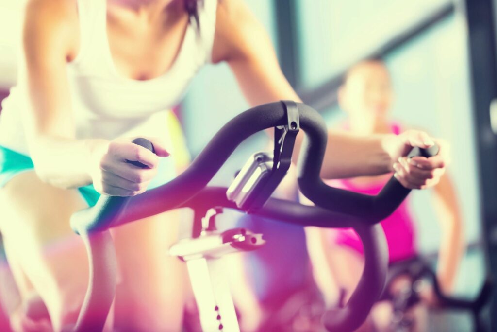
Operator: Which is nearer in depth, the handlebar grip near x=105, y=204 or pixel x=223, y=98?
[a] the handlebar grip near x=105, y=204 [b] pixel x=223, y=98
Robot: [a] the handlebar grip near x=105, y=204
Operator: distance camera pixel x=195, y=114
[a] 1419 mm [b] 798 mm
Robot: [a] 1419 mm
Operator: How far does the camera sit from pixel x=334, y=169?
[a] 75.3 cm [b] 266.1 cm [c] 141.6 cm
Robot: [c] 141.6 cm
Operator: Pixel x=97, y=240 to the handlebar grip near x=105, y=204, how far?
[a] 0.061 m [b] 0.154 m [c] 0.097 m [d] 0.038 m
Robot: [a] 0.061 m
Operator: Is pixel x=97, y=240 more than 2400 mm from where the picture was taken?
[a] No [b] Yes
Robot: [a] No
